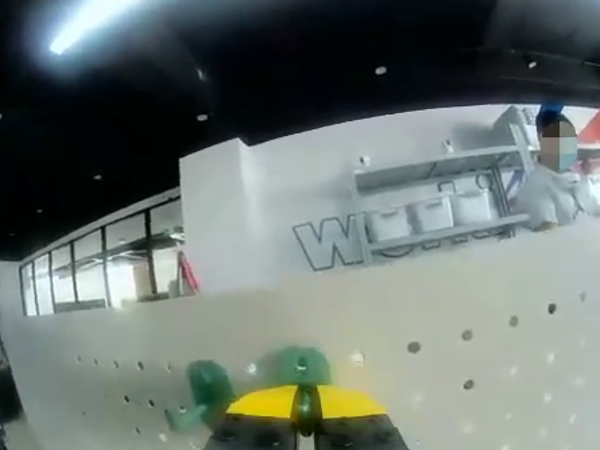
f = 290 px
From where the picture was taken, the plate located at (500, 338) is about 4.0 in away.
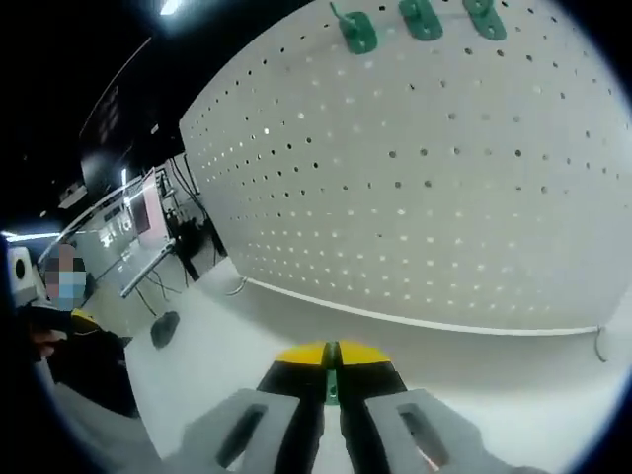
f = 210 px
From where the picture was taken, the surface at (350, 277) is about 10.0 in away.
